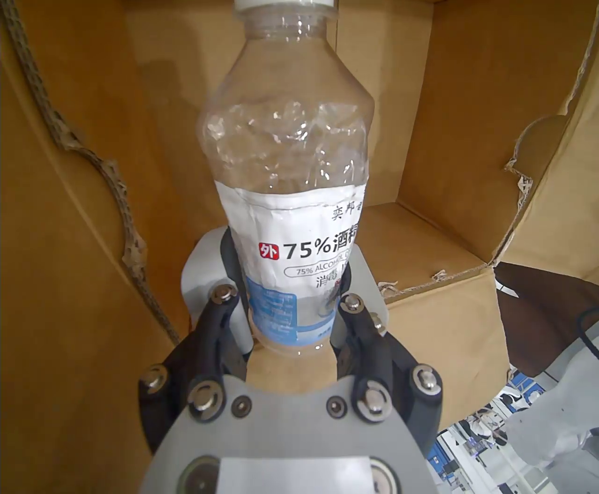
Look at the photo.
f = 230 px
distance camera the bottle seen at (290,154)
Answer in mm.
66
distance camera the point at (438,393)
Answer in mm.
64
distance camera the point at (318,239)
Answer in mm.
81
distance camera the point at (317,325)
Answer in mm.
113
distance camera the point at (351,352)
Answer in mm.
80
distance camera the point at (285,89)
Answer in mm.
62
